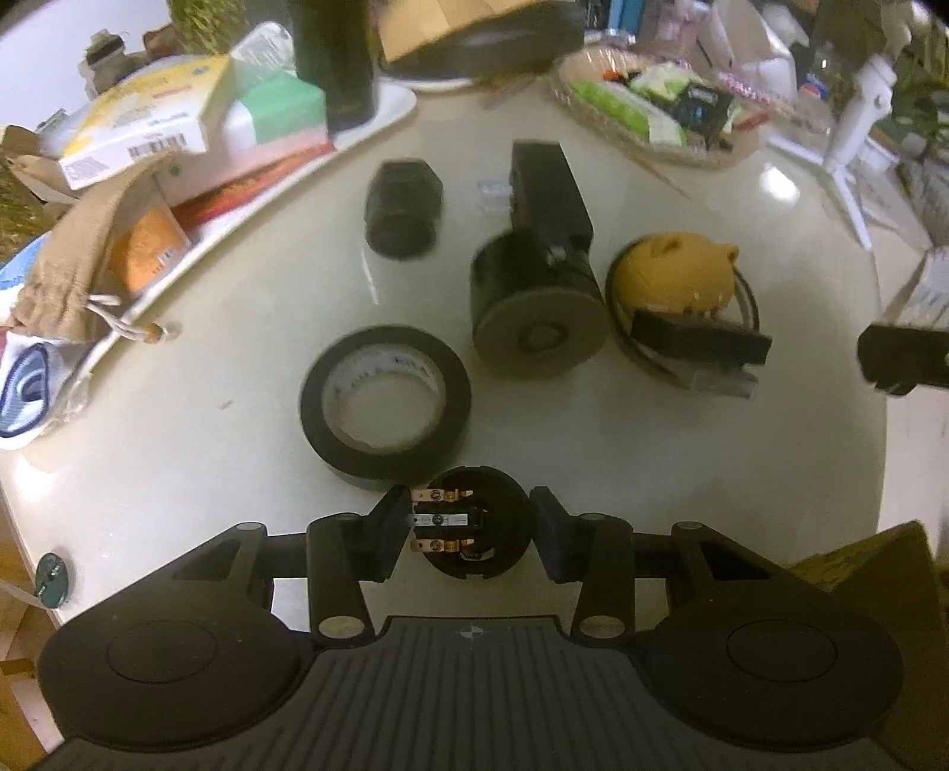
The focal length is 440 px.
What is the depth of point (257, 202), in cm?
24.0
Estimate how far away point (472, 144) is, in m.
0.31
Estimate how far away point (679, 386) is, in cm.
21.2
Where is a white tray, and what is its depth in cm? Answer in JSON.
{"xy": [397, 102], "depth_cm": 31.8}
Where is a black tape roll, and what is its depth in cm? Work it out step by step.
Pixel: (370, 351)
Opposite edges: (301, 391), (469, 413)
Size in the image = sqrt((469 - 301)^2 + (413 - 391)^2) = 169 px
Actual size: about 7.2 cm
Depth = focal length * actual size / size in the image = 440 * 7.2 / 169 = 18.7 cm
